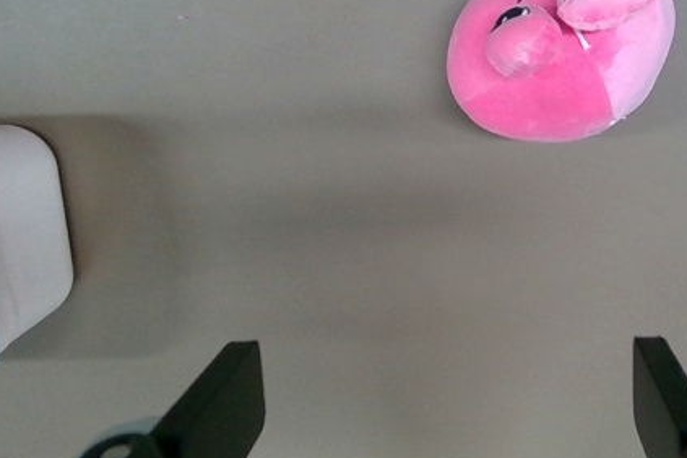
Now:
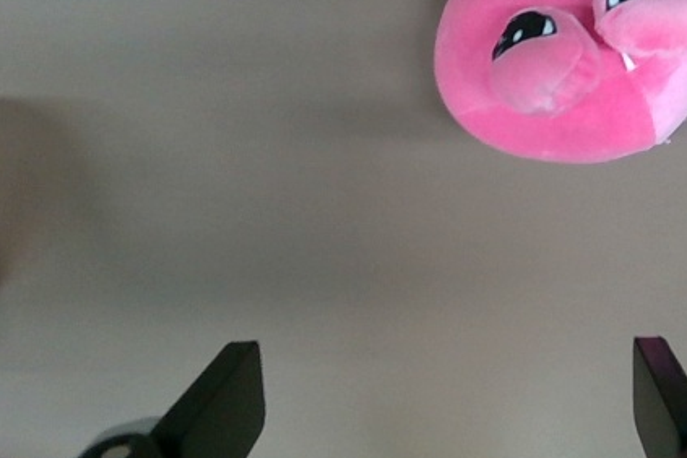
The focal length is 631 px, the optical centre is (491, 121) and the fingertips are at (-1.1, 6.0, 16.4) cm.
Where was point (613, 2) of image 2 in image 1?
out of view
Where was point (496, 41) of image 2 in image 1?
[491, 33]
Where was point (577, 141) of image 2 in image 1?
[553, 110]
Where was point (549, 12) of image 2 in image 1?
[526, 5]
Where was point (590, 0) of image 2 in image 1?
[555, 1]
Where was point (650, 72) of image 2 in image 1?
[600, 49]
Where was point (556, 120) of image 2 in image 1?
[535, 91]
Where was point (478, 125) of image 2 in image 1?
[478, 107]
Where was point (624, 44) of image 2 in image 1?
[576, 20]
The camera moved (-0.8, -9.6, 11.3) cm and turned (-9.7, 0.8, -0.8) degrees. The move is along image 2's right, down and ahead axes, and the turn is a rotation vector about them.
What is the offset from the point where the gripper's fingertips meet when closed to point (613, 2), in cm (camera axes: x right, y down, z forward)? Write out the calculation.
Same point in image 1: out of view, so can't triangulate
Estimated depth ≈ 27.5 cm
Right of the camera = (x - centre x) × depth / focal length = (613 - 491) × 27.5 / 631 = 5.3 cm
Down from the camera = (y - centre y) × depth / focal length = (2 - 121) × 27.5 / 631 = -5.2 cm
Offset = (right, down, depth) - fingertips = (5.3, -5.2, 27.5) - (-1.1, 6.0, 16.4) = (6.4, -11.2, 11.1) cm
Between the fingers? no
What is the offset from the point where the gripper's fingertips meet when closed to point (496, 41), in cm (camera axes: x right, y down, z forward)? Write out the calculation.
Same point in image 1: (491, 33)
Lens distortion: small
Corrected for the turn = (491, 33) rotated by (9.7, -0.8, 0.8) degrees = (484, -80)
Parallax in y = -80 - 41 = -121 px
Pixels from centre = -80 - 121 = -201 px
Depth = (focal length × move down - pixels from centre × move ahead) / parallax = (631 × (-9.6) - (-201) × 11.3) / (-121) = (-6057.6 - (-2271.3)) / (-121) = -3786.3 / (-121) = 31.3 cm
Right of the camera = (x - centre x) × depth / focal length = (496 - 491) × 31.3 / 631 = 0.2 cm
Down from the camera = (y - centre y) × depth / focal length = (41 - 121) × 31.3 / 631 = -4.0 cm
Offset = (right, down, depth) - fingertips = (0.2, -4.0, 31.3) - (-1.1, 6.0, 16.4) = (1.3, -10.0, 14.9) cm
Between the fingers? no
